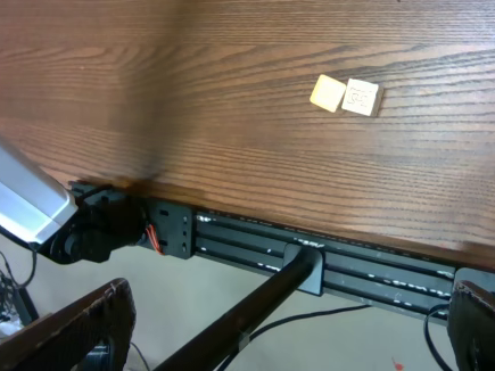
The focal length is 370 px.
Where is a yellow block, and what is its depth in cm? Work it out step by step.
Location: (329, 91)
Endpoints: (322, 107), (334, 79)
Apparent span = √((334 − 322)² + (107 − 79)²) = 30 px
True span ≈ 3.0 cm
Depth = focal length × true span ÷ apparent span = 370 × 3.0 ÷ 30 = 37.0 cm
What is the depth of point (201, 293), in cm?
167.1
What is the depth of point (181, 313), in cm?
173.7
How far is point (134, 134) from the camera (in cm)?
52.8
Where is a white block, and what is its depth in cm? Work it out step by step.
Location: (362, 99)
Endpoints: (345, 92), (379, 102)
Apparent span = √((379 − 345)² + (102 − 92)²) = 35 px
True span ≈ 3.4 cm
Depth = focal length × true span ÷ apparent span = 370 × 3.4 ÷ 35 = 35.9 cm
